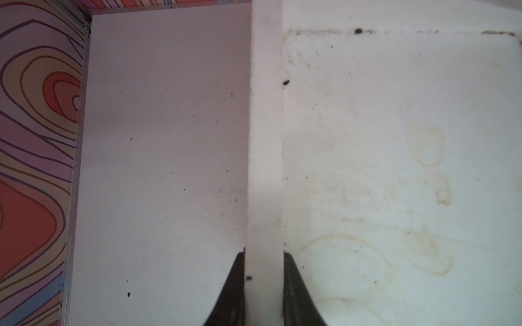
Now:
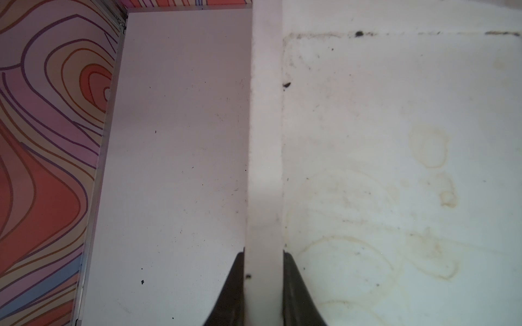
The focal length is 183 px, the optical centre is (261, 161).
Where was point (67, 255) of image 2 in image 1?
[46, 275]
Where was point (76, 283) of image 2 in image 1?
[59, 303]
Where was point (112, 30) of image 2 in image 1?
[76, 34]
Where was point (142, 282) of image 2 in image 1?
[128, 294]
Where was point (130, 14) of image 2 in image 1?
[95, 16]
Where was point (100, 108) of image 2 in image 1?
[69, 118]
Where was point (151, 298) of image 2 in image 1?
[139, 309]
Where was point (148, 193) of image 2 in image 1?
[128, 203]
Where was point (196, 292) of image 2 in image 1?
[185, 298]
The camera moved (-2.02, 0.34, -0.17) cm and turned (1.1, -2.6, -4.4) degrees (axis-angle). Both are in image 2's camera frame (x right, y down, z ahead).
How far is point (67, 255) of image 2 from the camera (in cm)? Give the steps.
In image 1: (46, 275)
Lens distortion: small, but non-square pixels can throw off triangulation
Estimated depth ~ 36.7 cm
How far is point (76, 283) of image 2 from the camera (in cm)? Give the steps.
In image 1: (59, 303)
Lens distortion: small, but non-square pixels can throw off triangulation
Estimated depth ~ 37.9 cm
